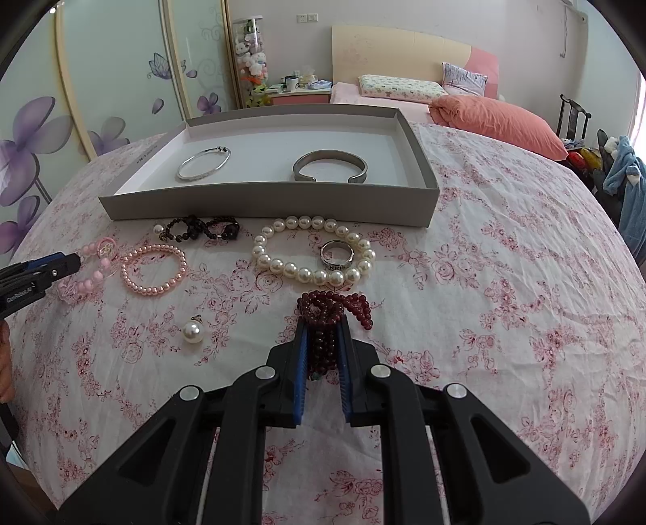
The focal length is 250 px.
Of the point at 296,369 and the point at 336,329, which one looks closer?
the point at 296,369

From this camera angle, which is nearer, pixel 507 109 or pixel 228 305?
pixel 228 305

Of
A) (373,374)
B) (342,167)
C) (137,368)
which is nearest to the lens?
(373,374)

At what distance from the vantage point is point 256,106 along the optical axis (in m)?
1.75

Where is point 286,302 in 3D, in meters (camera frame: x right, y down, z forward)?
(-0.021, 0.023, 0.140)

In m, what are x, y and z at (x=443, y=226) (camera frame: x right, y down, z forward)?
(0.093, -0.027, 0.175)

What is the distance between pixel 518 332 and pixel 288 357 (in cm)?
13.8

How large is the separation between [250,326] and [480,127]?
116.5cm

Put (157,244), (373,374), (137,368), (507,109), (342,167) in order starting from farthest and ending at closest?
1. (507,109)
2. (342,167)
3. (157,244)
4. (137,368)
5. (373,374)

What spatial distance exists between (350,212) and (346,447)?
14.4 cm

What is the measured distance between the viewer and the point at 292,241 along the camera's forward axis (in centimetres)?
17.0

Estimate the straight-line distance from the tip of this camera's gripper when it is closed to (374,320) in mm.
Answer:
27

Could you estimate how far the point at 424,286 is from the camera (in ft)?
0.47

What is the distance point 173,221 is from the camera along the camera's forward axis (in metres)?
0.18

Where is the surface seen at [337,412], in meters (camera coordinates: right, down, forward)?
(0.007, 0.069, 0.100)

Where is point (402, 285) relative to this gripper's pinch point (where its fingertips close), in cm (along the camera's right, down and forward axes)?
(4.7, -2.2, 1.4)

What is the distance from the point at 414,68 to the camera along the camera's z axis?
147.1 centimetres

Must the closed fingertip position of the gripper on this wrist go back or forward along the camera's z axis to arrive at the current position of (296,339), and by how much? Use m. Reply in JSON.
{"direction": "back", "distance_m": 0.030}

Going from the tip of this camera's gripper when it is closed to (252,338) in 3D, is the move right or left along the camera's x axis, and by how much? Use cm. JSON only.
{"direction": "left", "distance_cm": 3.9}

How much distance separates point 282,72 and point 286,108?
199.4 centimetres

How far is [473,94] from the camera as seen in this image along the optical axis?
1.39m

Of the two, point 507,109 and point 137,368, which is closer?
point 137,368

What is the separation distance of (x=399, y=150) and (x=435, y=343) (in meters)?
0.22

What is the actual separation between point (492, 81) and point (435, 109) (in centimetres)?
109.5

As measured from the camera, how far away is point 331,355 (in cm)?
11.1

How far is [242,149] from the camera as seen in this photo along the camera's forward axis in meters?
0.27

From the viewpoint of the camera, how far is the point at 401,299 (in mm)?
138
